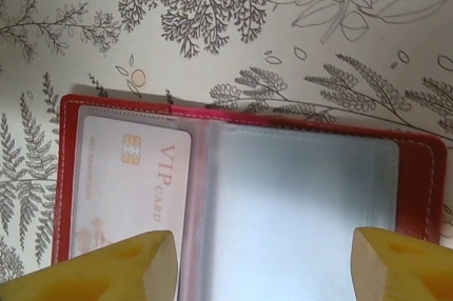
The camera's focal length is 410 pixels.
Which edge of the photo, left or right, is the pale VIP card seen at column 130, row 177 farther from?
right
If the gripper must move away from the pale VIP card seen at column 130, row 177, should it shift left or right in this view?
right
